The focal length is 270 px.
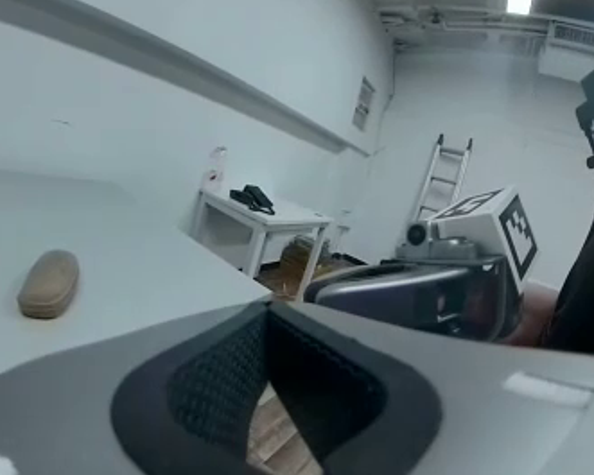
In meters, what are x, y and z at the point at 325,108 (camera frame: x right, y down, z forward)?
(0.249, -1.044, 2.033)

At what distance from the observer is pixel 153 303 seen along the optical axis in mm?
477

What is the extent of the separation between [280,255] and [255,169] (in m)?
0.91

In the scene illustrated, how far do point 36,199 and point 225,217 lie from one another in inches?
46.38

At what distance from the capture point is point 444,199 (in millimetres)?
2869

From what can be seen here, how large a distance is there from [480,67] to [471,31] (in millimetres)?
559

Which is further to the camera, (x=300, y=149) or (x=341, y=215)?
(x=341, y=215)

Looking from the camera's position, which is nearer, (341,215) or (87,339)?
(87,339)

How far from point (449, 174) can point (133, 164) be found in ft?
10.04

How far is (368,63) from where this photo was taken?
237.8 centimetres

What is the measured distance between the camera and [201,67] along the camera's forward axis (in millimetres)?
1158

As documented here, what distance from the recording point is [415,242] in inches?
9.44

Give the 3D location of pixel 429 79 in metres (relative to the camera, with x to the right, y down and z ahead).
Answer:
(1.676, -1.851, 2.781)

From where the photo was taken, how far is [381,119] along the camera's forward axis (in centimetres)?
310.0

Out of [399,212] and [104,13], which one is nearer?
[104,13]

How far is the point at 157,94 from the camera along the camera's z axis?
1067mm

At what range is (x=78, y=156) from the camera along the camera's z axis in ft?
2.98
